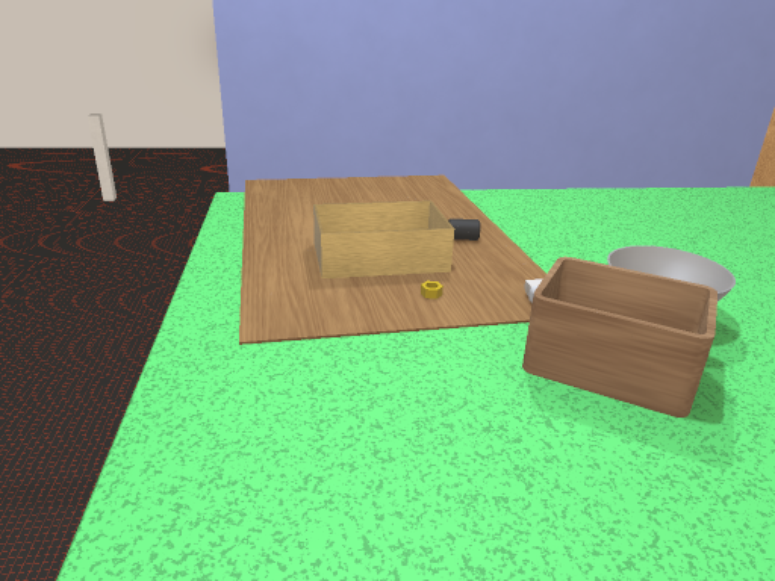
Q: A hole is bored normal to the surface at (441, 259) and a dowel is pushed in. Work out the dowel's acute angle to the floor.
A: 0°.
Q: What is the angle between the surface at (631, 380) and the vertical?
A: 0°.
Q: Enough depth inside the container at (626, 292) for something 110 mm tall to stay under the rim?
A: No.
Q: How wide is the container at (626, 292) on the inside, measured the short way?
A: 85 mm.
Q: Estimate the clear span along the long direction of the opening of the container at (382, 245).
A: 135 mm.
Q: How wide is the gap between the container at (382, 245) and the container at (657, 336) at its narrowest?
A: 133 mm.
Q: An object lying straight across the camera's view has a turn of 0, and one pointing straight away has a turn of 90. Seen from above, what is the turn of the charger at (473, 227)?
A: 2°.
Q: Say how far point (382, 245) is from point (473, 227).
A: 150 mm.
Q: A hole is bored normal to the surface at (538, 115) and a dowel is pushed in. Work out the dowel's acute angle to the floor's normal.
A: 90°.
